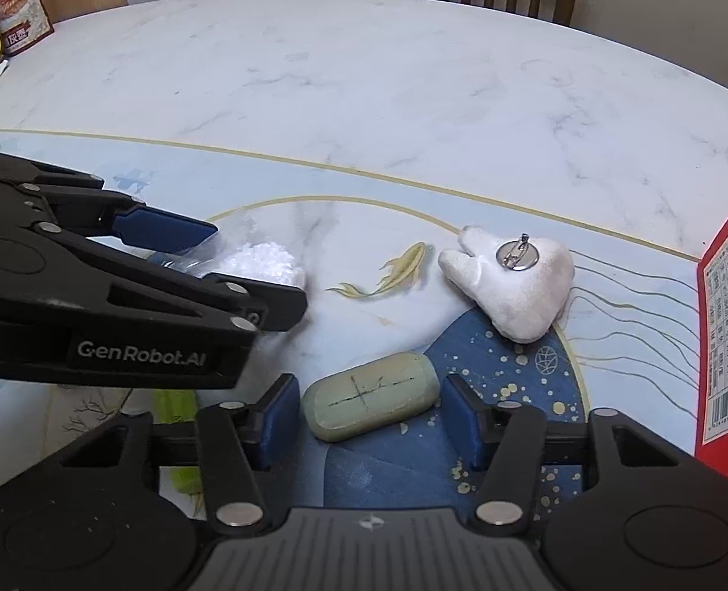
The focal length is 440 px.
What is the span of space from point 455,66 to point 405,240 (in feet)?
0.619

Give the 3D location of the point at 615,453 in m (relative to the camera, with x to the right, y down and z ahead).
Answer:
(0.047, 0.030, 0.070)

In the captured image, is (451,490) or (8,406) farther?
(8,406)

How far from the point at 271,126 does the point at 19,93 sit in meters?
0.422

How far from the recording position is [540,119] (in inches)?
10.69

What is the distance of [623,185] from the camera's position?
0.768 ft

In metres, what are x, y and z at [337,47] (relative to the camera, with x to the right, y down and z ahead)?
(-0.024, -0.214, 0.340)

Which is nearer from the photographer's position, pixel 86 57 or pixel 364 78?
pixel 364 78

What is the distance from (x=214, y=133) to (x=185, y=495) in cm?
23.2

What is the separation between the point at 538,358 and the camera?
0.179m

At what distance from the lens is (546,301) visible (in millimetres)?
168

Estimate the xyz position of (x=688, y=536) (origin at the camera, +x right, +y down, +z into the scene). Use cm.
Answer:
(4.5, 3.5, 4.3)

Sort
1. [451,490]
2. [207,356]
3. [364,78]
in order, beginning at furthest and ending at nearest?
[364,78] > [451,490] > [207,356]

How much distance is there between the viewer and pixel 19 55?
491 millimetres

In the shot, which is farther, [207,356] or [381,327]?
[381,327]

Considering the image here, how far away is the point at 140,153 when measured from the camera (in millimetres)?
275

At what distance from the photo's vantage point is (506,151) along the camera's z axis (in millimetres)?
253

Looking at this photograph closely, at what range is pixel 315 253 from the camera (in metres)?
0.216

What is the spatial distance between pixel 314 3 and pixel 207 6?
0.152 metres

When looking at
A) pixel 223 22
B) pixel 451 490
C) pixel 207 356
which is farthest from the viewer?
pixel 223 22

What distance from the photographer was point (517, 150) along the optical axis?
253mm

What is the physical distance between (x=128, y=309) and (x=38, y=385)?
155mm

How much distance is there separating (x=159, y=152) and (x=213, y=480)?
27.2 centimetres
